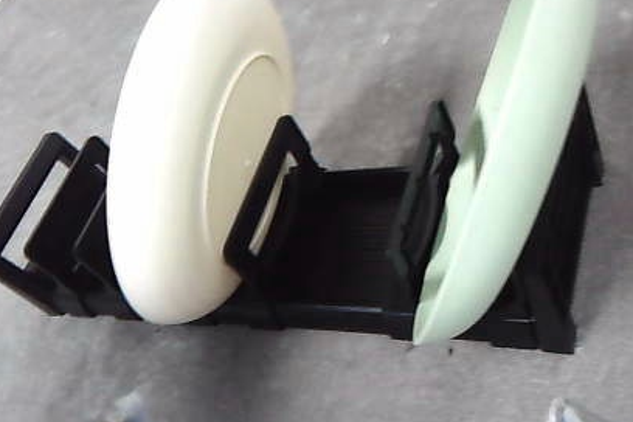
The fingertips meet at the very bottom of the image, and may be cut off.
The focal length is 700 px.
Looking down the gripper's axis, the fingertips are behind the rack at 354,247 by 307 millimetres.
